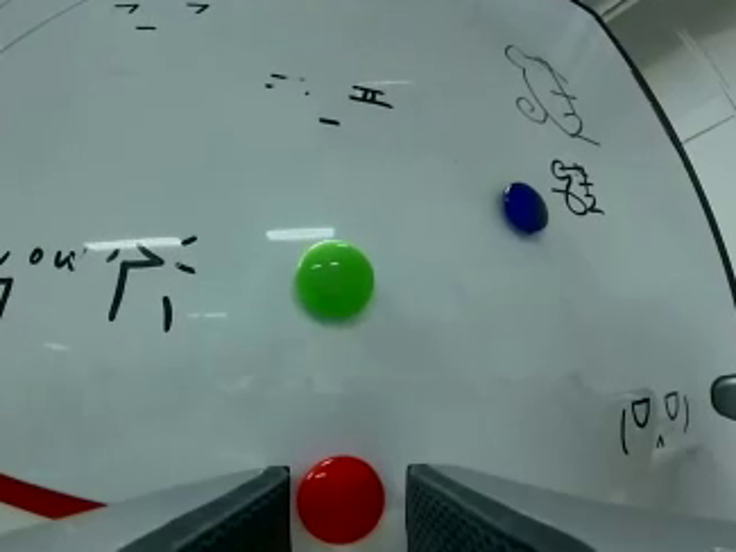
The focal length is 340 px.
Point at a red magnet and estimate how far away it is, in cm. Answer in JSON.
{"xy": [345, 501], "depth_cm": 10.7}
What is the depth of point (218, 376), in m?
0.112
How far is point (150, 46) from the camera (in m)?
0.143
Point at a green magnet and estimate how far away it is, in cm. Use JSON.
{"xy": [334, 283], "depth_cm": 12.4}
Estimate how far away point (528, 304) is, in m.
0.157
